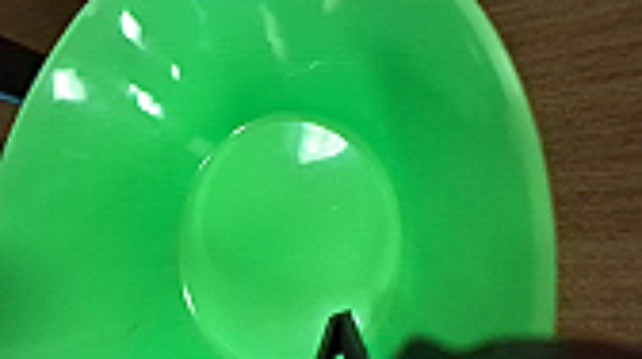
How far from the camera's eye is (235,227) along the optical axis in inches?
7.77

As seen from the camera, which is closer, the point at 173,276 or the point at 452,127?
the point at 452,127

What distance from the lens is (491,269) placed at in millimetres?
88

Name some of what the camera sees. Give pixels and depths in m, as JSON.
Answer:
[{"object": "lime green bowl", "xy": [284, 192], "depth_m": 0.187}]

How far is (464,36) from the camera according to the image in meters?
0.079

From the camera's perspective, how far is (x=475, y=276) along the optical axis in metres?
0.095

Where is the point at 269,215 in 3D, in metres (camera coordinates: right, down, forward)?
(-0.028, 0.020, 0.190)

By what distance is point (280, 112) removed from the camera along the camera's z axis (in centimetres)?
19.0

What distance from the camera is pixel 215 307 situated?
0.198 m

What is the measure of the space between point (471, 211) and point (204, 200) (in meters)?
0.155

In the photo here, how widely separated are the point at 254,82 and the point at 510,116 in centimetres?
13.8

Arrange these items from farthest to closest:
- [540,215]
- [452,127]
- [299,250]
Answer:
[299,250], [452,127], [540,215]

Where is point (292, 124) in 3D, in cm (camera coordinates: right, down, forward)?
(-1.5, -3.0, 18.8)

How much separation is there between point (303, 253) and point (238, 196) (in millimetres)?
51

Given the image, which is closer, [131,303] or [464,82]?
[464,82]

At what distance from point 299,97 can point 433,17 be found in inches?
3.93

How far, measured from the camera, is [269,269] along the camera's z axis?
0.619 feet

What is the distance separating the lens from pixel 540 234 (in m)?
0.076
